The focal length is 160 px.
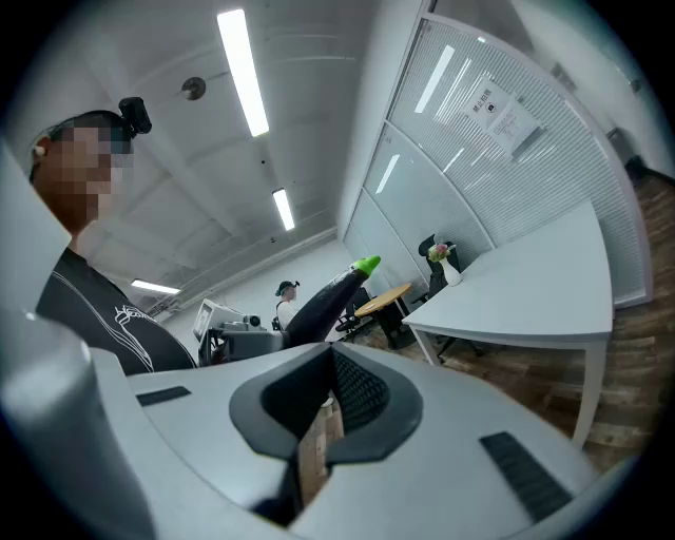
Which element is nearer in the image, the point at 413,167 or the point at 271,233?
the point at 413,167

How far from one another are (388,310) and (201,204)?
4.346 metres

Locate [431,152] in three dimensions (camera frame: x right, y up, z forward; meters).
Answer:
(0.891, 1.052, 1.159)

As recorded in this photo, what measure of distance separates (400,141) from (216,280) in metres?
5.808

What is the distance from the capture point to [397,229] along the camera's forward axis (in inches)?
89.49

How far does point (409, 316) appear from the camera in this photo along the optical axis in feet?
3.265

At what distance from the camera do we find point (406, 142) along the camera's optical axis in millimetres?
1336

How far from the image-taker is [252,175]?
2.746 metres

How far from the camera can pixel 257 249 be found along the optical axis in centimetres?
476.7

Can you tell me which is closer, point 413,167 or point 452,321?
point 452,321

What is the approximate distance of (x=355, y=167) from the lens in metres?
2.329

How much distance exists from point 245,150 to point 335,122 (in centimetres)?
161.4

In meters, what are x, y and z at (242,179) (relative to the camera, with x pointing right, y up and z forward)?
(-1.868, 1.726, 2.700)

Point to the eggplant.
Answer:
[324,300]

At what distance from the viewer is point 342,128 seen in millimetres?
2046

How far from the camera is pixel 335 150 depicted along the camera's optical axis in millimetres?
2571

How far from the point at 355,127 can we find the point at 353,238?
257.7 cm

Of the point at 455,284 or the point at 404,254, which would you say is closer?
the point at 455,284
